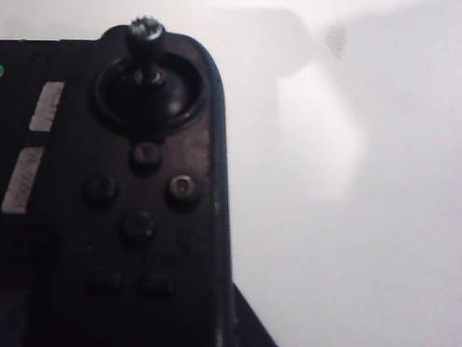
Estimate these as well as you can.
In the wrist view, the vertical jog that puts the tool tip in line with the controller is 2 centimeters up.
